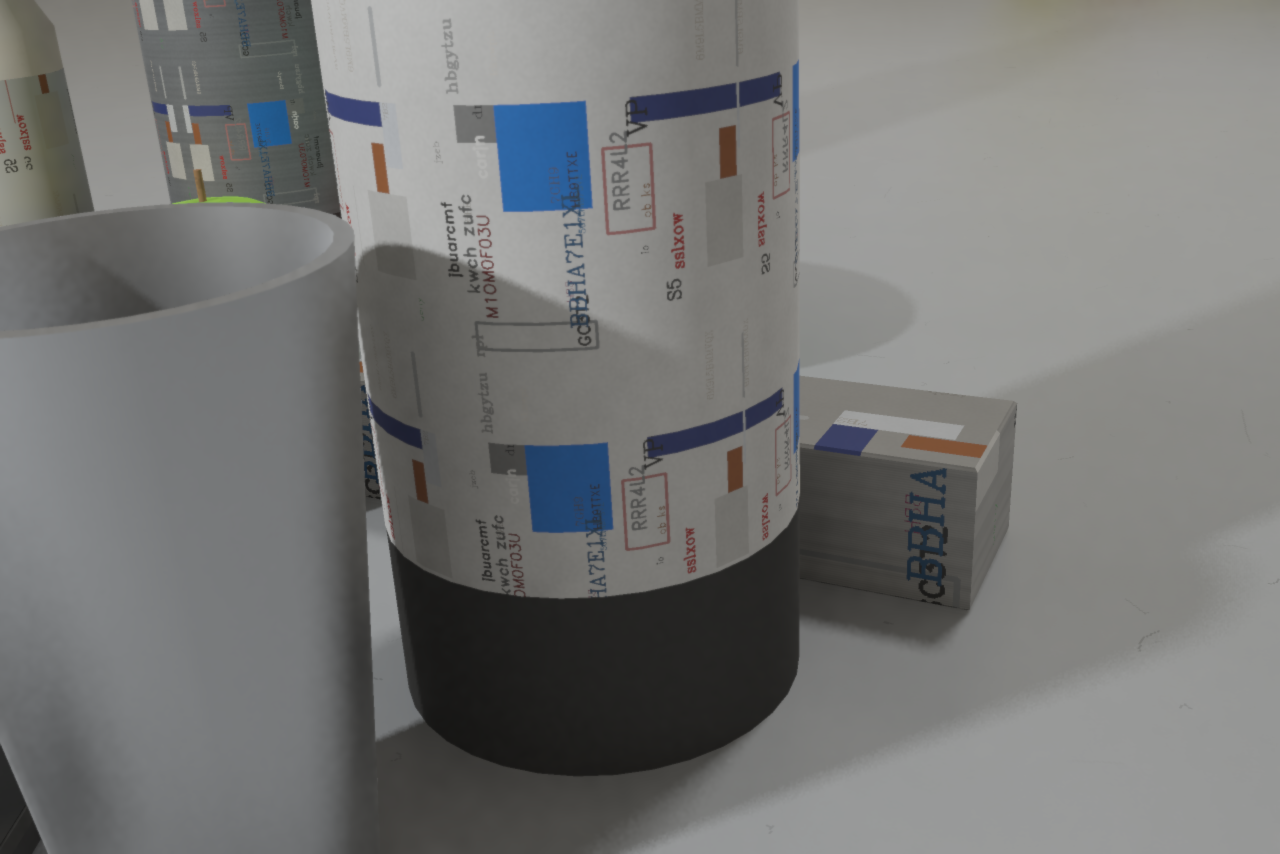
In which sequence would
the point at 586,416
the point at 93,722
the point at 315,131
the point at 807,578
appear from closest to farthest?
the point at 93,722
the point at 586,416
the point at 807,578
the point at 315,131

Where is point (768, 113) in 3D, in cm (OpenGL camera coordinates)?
(2.2, 5.4, -21.9)

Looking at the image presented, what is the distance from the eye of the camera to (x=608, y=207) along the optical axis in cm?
20.7

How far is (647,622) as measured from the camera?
0.780ft

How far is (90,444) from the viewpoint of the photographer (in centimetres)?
15.6

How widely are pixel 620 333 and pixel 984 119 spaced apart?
75.0 centimetres

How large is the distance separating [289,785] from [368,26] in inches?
4.69

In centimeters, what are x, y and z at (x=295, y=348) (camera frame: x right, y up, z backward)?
(-4.5, 1.0, -16.9)

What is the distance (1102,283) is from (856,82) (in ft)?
1.997

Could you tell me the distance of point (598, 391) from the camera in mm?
219

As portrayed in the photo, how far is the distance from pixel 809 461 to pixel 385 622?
0.108m

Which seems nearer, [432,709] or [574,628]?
[574,628]

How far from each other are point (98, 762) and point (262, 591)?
0.111 feet

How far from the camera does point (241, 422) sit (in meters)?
0.165

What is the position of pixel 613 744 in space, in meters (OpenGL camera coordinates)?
(-0.005, -0.061, -0.247)

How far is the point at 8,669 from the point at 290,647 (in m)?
0.037

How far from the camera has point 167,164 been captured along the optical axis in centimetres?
53.6

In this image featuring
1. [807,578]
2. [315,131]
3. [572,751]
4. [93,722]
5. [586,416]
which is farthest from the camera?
[315,131]

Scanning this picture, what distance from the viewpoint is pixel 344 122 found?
0.723 ft

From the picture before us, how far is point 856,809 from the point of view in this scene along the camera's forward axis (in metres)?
0.237

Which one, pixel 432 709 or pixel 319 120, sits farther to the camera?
pixel 319 120

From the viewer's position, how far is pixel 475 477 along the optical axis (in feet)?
0.752

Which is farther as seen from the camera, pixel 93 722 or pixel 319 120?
pixel 319 120
